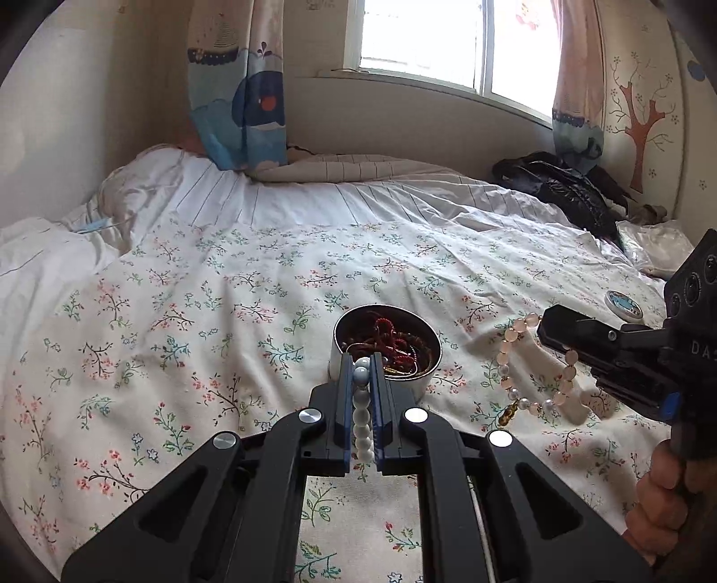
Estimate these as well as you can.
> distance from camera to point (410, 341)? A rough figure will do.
0.27 meters
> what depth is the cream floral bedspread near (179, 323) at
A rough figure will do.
0.26 meters
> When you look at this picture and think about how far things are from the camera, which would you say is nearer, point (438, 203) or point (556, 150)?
point (438, 203)
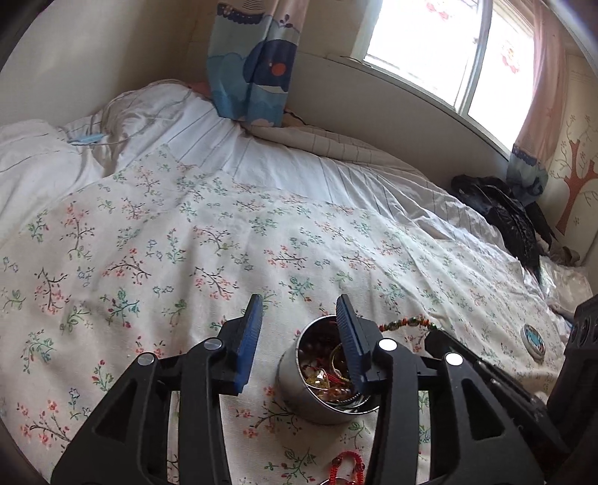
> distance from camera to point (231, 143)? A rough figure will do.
0.61 meters
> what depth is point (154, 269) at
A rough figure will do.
0.23 meters
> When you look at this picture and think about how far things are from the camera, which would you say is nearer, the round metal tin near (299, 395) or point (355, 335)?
point (355, 335)
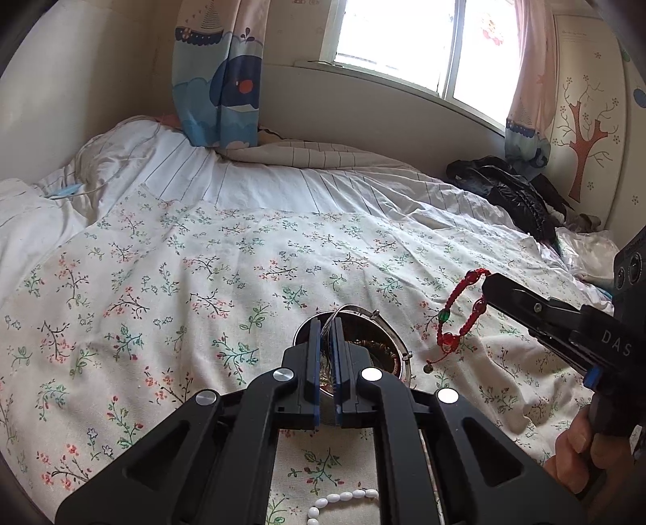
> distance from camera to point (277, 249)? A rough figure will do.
0.39 meters
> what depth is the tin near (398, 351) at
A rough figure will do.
0.21 meters
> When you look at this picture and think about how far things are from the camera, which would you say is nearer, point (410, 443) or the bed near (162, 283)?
point (410, 443)
